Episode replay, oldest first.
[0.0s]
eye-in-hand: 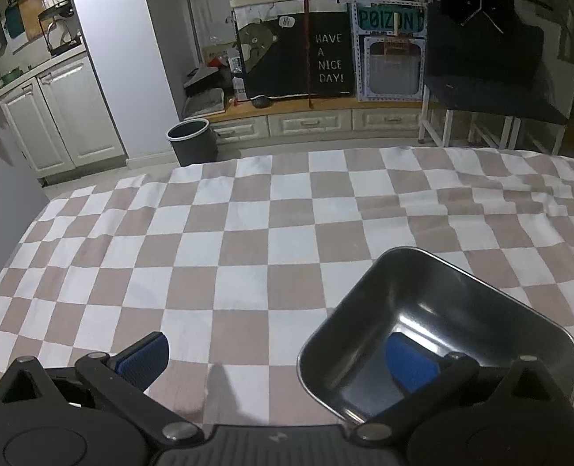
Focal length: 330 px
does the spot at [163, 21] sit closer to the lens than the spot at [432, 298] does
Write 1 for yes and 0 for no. 0
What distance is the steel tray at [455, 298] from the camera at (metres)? 0.175 m
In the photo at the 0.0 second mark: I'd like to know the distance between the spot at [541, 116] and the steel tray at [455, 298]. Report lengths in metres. 1.768 m
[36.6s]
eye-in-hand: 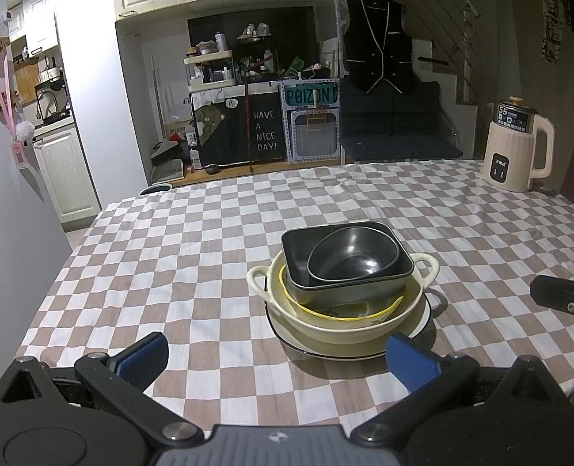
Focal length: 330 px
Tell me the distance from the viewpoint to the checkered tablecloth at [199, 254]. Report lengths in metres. 0.543 m
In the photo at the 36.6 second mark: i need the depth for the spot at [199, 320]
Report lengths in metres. 0.408 m
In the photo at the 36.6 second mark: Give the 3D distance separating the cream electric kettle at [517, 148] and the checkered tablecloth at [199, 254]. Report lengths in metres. 0.748 m
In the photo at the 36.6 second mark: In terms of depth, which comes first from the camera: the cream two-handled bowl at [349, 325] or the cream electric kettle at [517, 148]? The cream two-handled bowl
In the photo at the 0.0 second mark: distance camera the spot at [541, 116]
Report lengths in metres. 1.262 m
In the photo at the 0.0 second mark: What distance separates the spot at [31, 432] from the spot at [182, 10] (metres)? 2.314 m
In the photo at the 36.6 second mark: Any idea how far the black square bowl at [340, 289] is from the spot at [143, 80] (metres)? 2.503 m
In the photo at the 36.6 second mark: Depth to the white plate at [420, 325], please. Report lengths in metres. 0.331 m
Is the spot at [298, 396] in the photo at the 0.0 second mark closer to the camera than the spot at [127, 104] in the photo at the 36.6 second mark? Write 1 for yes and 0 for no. 1
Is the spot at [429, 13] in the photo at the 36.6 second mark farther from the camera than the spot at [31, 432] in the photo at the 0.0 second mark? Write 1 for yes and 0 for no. 1
